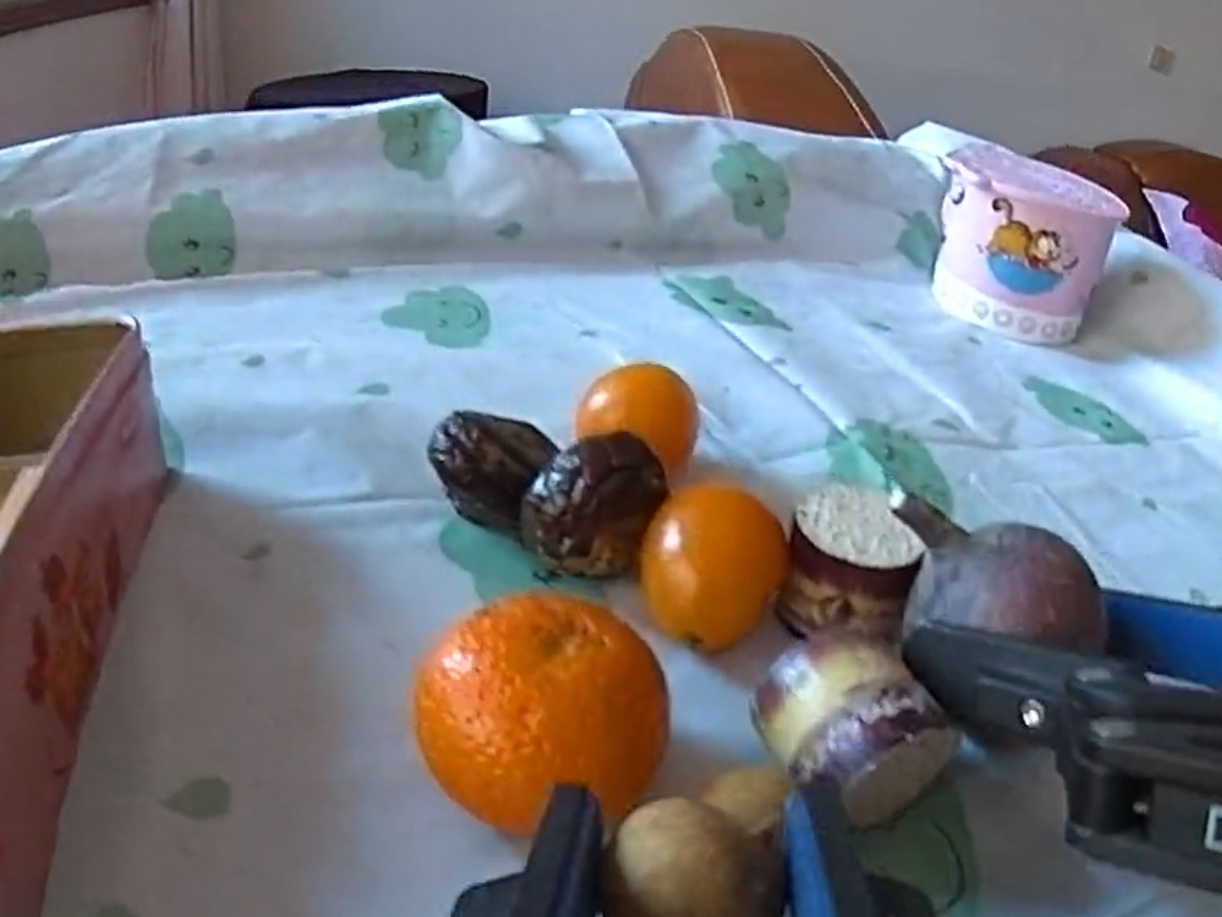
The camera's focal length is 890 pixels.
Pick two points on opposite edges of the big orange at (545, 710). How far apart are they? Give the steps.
True size ≈ 4.5 cm
Edge pixels: (415, 736), (666, 687)
Size in the image = √((666 − 415)² + (736 − 687)²) = 256 px
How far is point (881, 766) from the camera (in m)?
0.155
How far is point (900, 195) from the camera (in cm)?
48.9
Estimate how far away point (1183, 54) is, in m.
2.164
